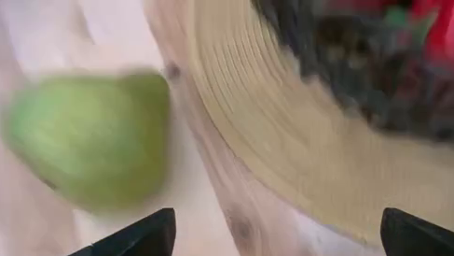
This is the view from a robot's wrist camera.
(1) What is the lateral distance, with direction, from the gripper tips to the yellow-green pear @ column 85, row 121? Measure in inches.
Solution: Lining my fingers up with the yellow-green pear @ column 85, row 121 takes a sideways move of 3.2 in to the left.
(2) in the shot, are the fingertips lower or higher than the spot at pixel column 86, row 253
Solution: The fingertips are higher in the shot.
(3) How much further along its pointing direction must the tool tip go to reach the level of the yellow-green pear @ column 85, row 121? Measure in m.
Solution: Along where the gripper points, the separation between its tips and the yellow-green pear @ column 85, row 121 is 0.033 m.
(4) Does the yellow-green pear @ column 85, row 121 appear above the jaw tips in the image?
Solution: Yes.
